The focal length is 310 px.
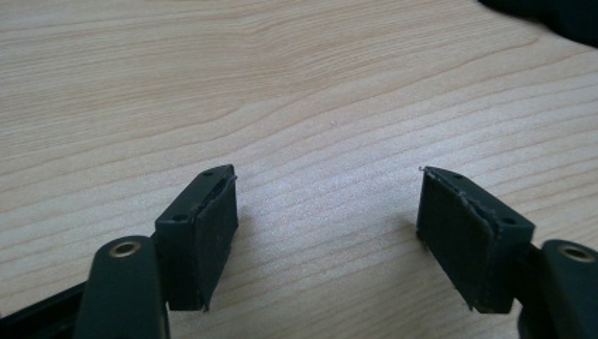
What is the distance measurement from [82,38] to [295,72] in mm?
110

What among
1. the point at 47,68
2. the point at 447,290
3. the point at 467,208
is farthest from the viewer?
the point at 47,68

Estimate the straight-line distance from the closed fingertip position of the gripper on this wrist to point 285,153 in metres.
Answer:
0.021

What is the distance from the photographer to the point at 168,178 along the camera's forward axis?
11.3 centimetres

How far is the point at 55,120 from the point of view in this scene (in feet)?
0.415

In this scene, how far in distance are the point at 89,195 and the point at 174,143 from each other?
0.035 meters

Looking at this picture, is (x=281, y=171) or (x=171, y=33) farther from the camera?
(x=171, y=33)

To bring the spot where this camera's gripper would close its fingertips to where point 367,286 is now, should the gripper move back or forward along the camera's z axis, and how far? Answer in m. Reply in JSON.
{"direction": "back", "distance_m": 0.017}

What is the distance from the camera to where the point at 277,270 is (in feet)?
0.319

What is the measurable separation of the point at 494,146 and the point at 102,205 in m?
0.151

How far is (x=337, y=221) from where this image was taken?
0.106m

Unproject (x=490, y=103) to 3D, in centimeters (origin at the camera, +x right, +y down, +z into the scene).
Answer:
(8.4, -2.9, 13.3)

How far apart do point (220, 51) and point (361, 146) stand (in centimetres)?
8.4

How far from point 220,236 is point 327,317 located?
41 millimetres

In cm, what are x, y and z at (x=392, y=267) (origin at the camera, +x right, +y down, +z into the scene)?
(3.1, 3.2, 9.8)

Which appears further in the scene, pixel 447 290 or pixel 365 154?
pixel 365 154

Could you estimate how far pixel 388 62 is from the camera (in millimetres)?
145

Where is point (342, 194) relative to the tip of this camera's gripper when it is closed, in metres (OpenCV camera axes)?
(0.005, 0.002, -0.002)

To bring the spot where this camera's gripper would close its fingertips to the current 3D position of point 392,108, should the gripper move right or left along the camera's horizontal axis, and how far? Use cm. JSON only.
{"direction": "right", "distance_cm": 3.0}

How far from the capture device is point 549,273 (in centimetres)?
5.1

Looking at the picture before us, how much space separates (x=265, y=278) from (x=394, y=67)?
110mm

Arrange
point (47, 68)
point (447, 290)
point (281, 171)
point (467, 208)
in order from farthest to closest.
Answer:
point (47, 68) > point (281, 171) > point (447, 290) > point (467, 208)

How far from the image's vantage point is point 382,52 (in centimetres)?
14.9

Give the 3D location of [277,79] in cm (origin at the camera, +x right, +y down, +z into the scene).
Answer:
(-0.9, -4.1, 13.9)

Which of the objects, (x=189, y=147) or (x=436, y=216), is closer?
(x=436, y=216)

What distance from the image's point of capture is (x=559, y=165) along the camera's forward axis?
117 mm

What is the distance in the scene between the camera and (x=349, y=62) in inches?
5.70
